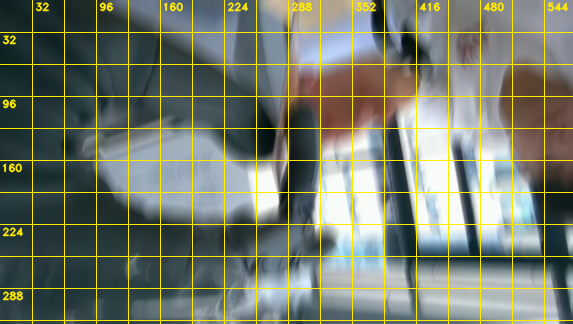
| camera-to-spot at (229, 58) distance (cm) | 260 |
